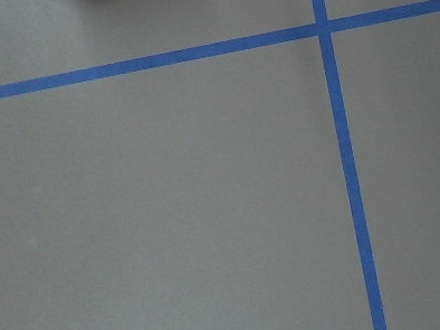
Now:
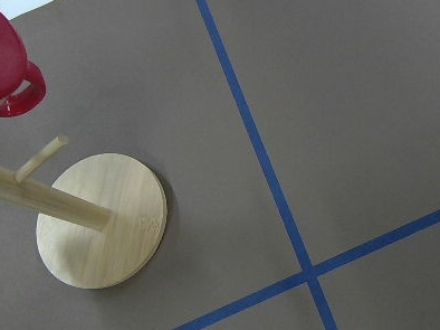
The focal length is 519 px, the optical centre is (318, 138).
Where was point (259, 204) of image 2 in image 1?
out of view
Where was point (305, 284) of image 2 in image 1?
[316, 38]
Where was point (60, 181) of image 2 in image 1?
out of view
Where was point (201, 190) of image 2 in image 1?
out of view
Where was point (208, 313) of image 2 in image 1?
[203, 45]
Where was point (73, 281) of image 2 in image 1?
out of view
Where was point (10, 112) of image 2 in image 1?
out of view
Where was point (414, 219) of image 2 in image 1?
out of view
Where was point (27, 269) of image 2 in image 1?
out of view
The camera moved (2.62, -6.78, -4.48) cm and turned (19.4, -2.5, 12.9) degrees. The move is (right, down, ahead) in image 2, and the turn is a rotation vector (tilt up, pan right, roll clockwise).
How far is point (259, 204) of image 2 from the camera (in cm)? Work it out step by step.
Same point in image 1: out of view, so can't triangulate
Estimated depth ≈ 48.8 cm
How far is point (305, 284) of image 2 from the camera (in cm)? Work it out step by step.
Same point in image 1: (316, 38)
Lens distortion: small
With the camera's turn undone = (316, 38) rotated by (-19.4, 2.5, -12.9) degrees = (336, 214)
Parallax in y = 214 - 284 = -70 px
Pixels from centre = 214 - 138 = 76 px
Depth = (focal length × move down - pixels from centre × move ahead) / parallax = (519 × (-6.78) - 76 × (-4.48)) / (-70) = (-3518.82 - (-340.48)) / (-70) = -3178.34 / (-70) = 45.4 cm
